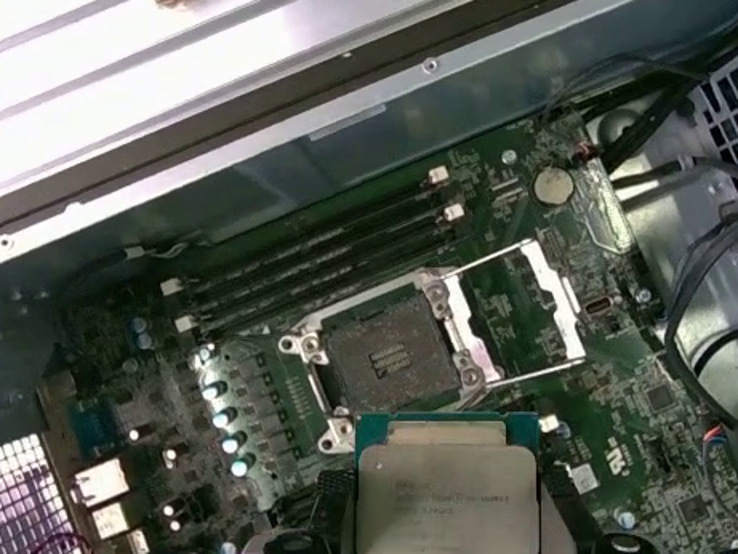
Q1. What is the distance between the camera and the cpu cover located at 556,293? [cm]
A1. approx. 28.2 centimetres

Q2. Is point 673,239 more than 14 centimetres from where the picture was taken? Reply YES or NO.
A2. YES

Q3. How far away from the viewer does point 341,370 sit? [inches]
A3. approx. 13.1 inches

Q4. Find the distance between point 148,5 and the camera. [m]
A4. approx. 0.370 metres

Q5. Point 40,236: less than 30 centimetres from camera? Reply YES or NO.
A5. YES

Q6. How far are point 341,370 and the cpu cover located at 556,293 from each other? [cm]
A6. approx. 11.8 centimetres

